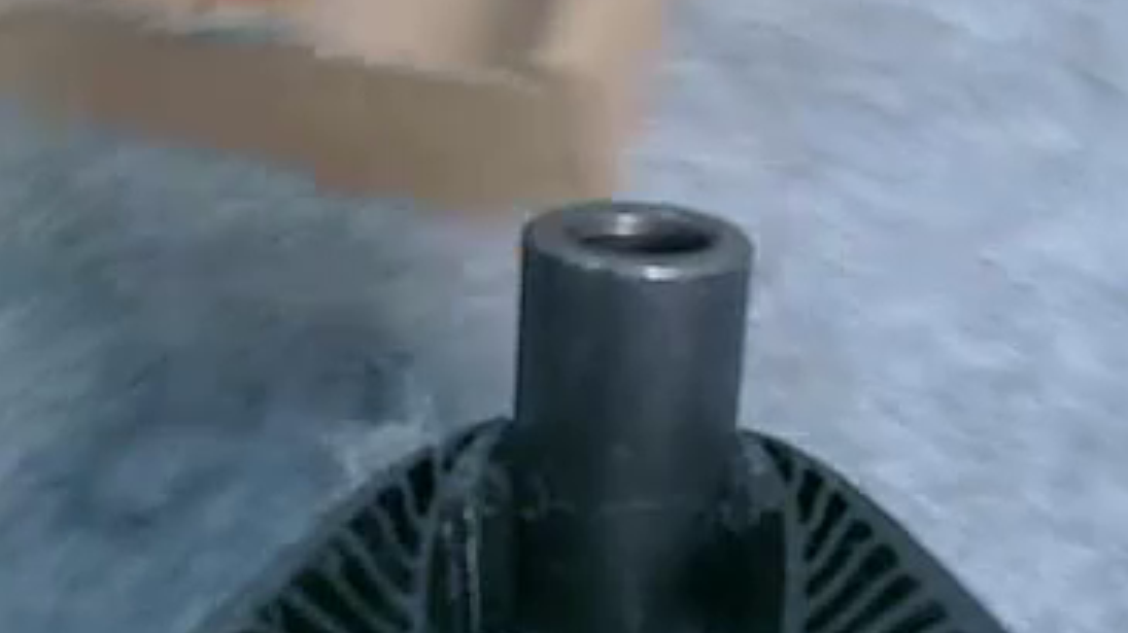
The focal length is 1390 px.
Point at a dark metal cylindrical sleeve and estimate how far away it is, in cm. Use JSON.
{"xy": [638, 291], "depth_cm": 10.8}
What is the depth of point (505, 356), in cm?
21.5
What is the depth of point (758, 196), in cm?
22.7
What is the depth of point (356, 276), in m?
0.22
